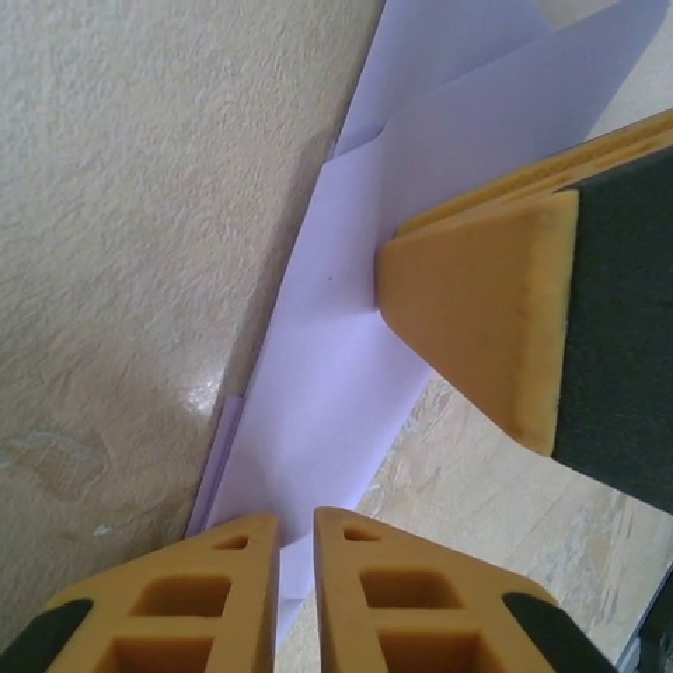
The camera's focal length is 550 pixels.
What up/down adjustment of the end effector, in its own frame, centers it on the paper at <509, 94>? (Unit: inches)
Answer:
up 2.6 in
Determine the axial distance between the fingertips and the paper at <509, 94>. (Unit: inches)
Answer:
2.3 in
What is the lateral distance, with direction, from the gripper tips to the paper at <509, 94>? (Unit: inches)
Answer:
right 1.8 in
